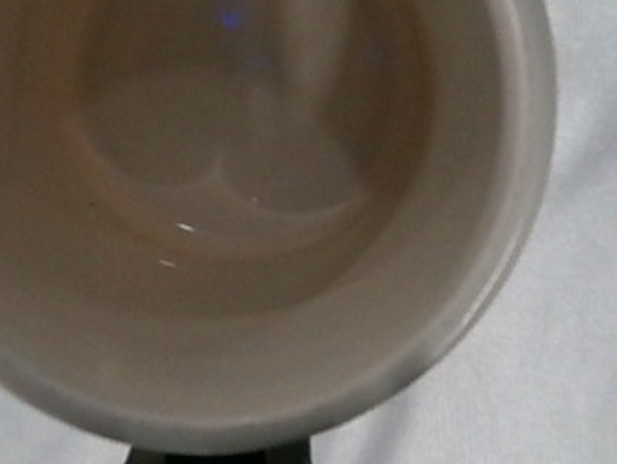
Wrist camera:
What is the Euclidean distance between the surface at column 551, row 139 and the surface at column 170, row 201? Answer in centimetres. 9.6cm
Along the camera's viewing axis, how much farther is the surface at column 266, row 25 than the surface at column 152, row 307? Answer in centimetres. 3.4cm
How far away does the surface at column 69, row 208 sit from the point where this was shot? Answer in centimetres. 15.9cm
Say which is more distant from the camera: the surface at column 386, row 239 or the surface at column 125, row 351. the surface at column 386, row 239
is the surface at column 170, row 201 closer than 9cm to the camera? no
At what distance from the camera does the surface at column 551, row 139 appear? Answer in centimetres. 20.2cm
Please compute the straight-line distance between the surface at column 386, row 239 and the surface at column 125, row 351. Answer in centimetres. 5.6cm
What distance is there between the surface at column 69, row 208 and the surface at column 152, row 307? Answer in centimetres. 3.1cm
